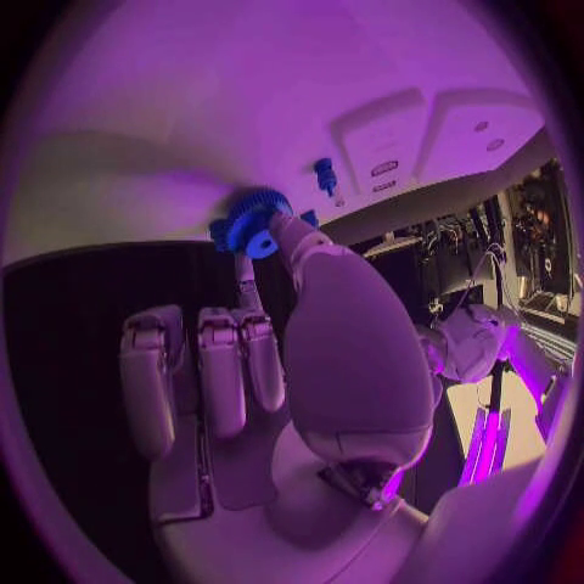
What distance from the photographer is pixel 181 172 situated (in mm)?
71

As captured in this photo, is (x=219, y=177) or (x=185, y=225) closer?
(x=219, y=177)

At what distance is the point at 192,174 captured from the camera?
0.08 meters

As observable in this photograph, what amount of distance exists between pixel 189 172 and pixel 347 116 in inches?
3.52

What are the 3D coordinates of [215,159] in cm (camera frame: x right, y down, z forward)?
(-3.9, -5.7, 7.4)

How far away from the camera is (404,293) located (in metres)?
1.95

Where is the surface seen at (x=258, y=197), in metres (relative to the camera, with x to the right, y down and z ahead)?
(-0.022, -0.057, 0.116)

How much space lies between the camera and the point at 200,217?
0.12m

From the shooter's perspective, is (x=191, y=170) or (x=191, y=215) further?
(x=191, y=215)

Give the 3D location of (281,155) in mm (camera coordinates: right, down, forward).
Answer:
(-4, -67, 88)

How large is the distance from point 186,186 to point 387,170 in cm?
15.4

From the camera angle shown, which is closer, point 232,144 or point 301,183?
point 232,144

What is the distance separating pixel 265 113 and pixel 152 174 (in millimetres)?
63

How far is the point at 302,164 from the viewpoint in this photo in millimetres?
101

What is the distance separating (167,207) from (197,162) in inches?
1.69

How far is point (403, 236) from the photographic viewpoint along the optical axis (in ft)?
4.15

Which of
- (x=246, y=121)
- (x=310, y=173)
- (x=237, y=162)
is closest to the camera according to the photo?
(x=246, y=121)

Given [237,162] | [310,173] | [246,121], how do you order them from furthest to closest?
1. [310,173]
2. [237,162]
3. [246,121]

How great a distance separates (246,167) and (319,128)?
1.85 inches

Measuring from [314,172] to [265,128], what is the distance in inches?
2.28

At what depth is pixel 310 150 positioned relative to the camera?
8.8 centimetres

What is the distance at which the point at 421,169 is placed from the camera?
0.374 ft

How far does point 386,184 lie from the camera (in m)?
0.14
